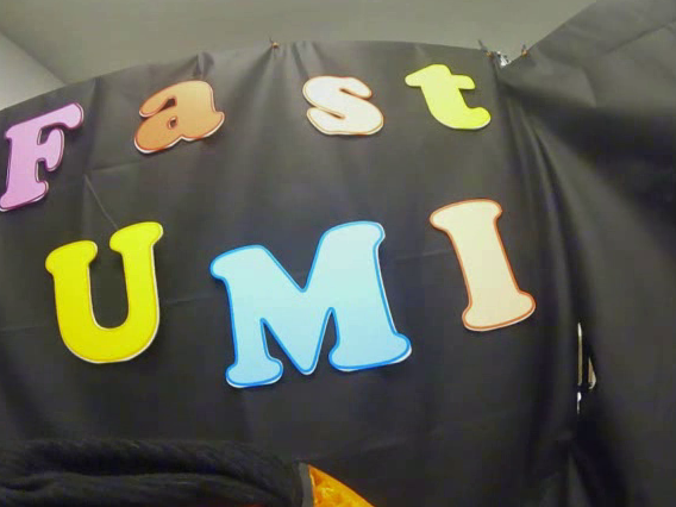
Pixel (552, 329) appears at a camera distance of 72.1 cm.
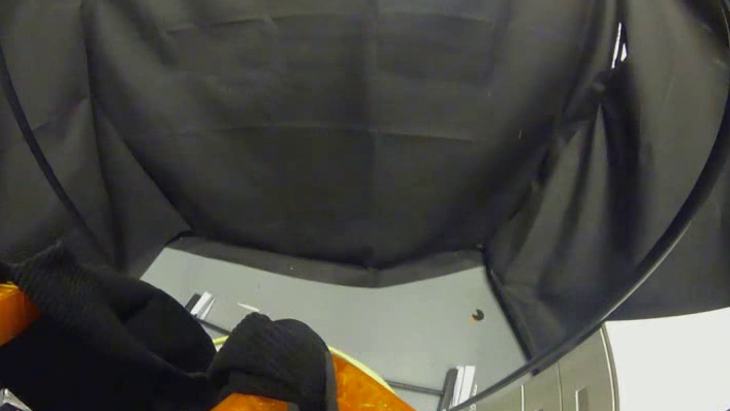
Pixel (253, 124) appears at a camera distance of 85.1 cm.
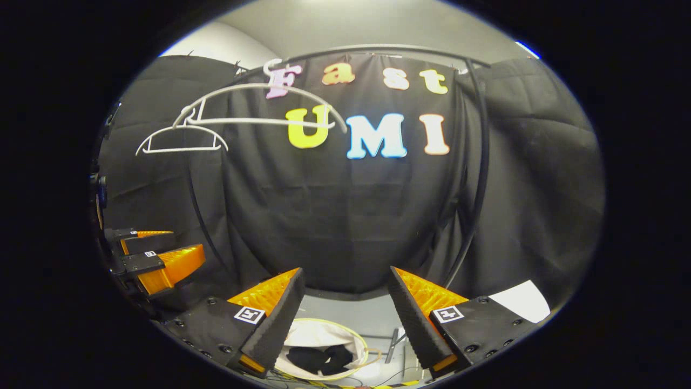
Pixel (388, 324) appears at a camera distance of 88.9 cm.
